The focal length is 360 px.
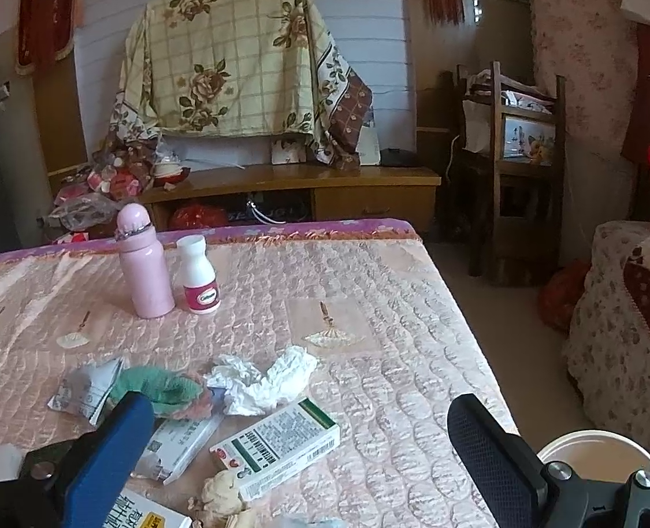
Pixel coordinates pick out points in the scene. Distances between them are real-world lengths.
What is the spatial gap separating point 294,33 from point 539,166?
1187mm

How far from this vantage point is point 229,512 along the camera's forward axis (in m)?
0.20

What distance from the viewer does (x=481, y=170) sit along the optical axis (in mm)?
1332

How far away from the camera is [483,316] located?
1.22 metres

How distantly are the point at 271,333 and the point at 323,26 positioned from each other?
1437 millimetres

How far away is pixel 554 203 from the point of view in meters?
1.29

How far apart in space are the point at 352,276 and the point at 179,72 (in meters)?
1.40

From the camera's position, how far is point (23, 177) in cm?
159.6

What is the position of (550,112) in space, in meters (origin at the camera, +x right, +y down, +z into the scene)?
(0.959, -0.649, 1.178)

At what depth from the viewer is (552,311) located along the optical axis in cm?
111.4

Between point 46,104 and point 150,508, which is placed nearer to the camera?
point 150,508

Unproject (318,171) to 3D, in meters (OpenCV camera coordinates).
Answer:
(-0.027, -0.416, 1.556)

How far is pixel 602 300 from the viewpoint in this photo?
70.9 cm

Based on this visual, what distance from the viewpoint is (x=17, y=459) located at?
0.710ft

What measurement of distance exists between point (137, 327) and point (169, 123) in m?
1.38

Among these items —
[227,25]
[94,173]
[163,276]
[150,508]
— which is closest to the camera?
[150,508]

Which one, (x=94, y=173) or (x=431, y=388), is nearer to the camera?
(x=431, y=388)
